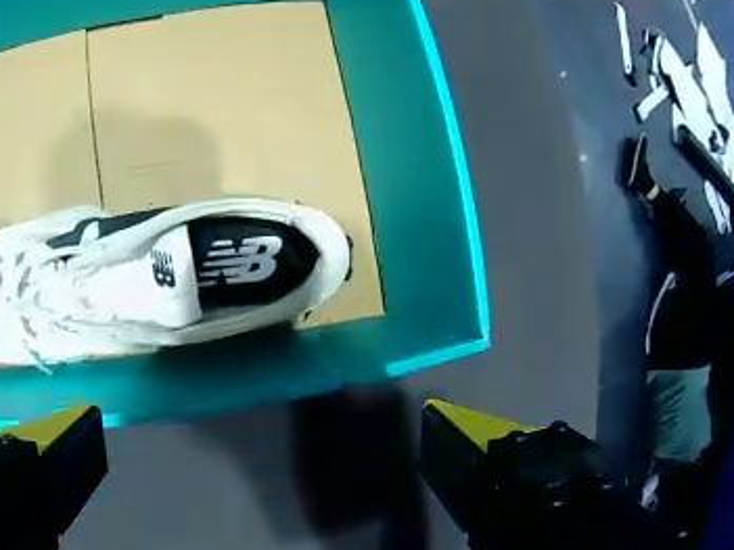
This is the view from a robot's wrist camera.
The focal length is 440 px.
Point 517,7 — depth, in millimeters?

I'd estimate 438 millimeters.

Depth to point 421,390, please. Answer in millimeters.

Depth: 392 millimeters.

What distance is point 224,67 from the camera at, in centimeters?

Point 224,67 sits about 31.7 centimeters away.

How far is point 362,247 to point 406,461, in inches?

It's about 7.9 inches.

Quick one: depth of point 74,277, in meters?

I'd say 0.205 meters.

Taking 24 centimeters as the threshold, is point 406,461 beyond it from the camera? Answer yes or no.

Yes

